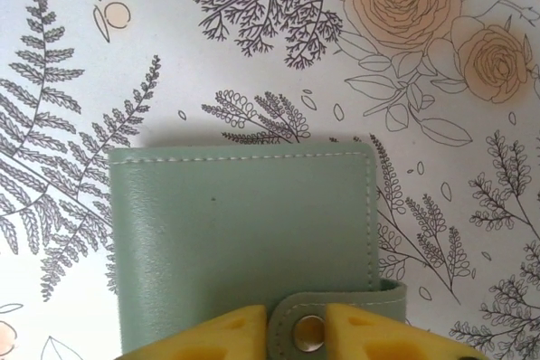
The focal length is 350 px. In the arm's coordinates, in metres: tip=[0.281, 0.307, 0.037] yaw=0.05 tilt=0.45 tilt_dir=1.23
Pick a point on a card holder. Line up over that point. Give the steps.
Card holder: at (245, 223)
Going straight down, the gripper lands at: (296, 320)
Gap right in the picture ≈ -0.013 m
Gap up in the picture ≈ 0.026 m
Picture right, in the arm's axes = (cos(yaw), sin(yaw)) = (cos(0.05), sin(0.05)) = (0.999, 0.050)
Picture up, in the arm's axes = (-sin(yaw), cos(yaw)) = (-0.050, 0.999)
Move = gap right × picture right + gap up × picture up = -0.013 × (0.999, 0.050) + 0.026 × (-0.050, 0.999) = (-0.014, 0.025) m
Goal = tip + move = (0.281, 0.307) + (-0.014, 0.025) = (0.267, 0.332) m
Length of the move = √((-0.014)² + 0.025²) = 0.029 m
Lined up to begin with (within 0.02 m)? 0.029 ≥ 0.02, so no
